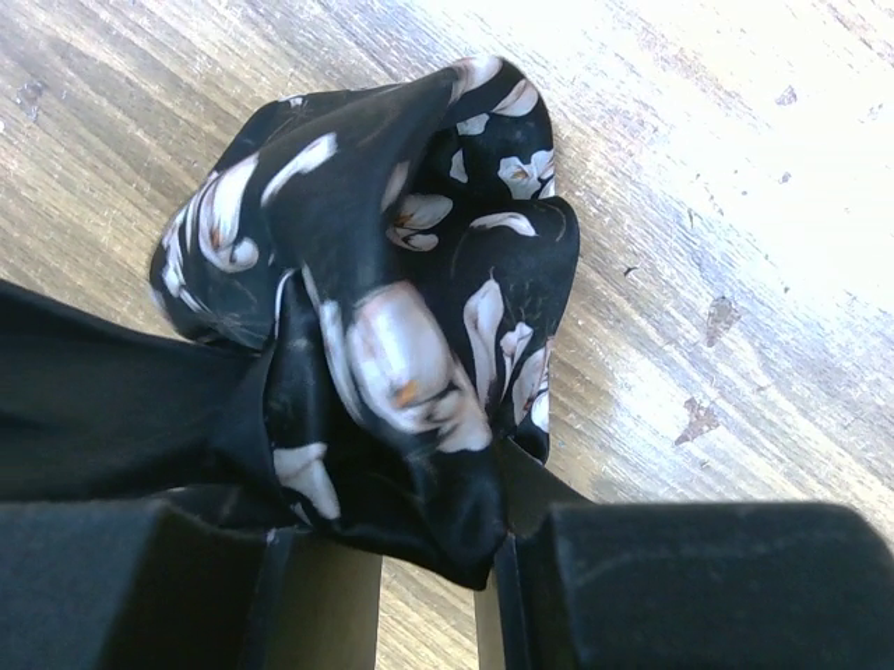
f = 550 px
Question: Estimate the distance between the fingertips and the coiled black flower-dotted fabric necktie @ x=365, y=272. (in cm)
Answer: around 9 cm

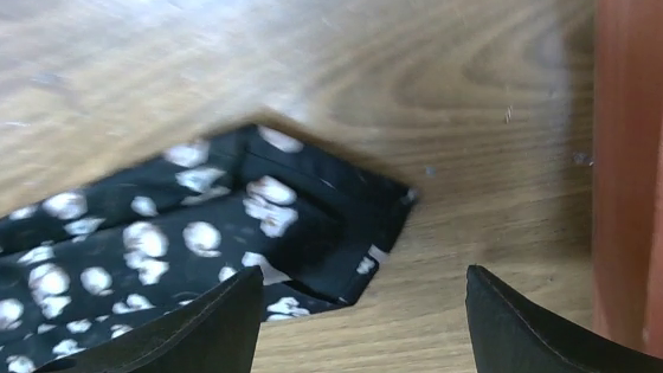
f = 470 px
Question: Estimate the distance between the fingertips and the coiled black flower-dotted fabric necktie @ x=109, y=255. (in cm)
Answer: around 10 cm

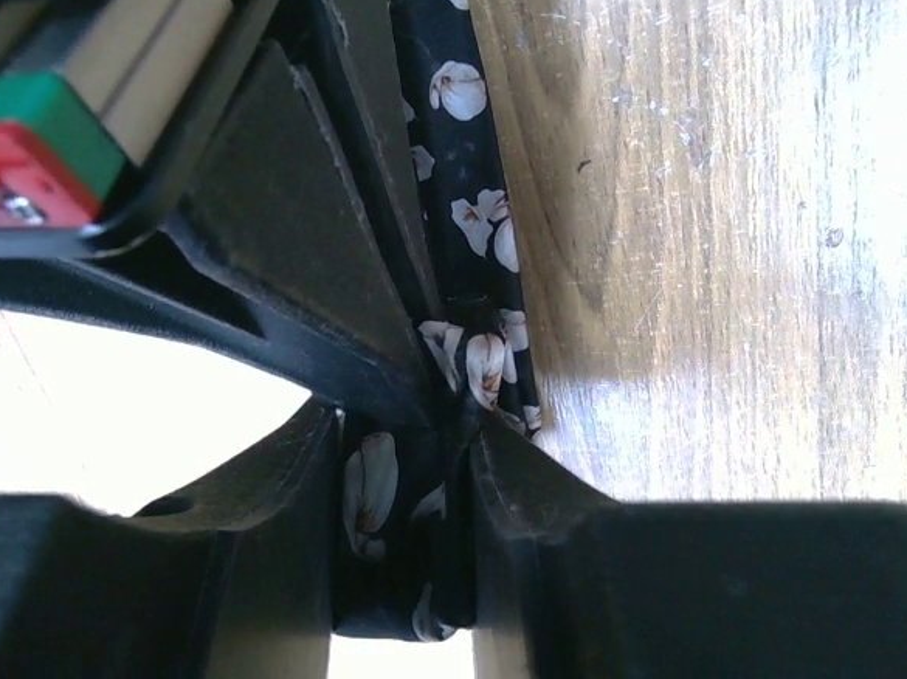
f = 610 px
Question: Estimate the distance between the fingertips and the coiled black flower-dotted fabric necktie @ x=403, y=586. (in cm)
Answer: around 5 cm

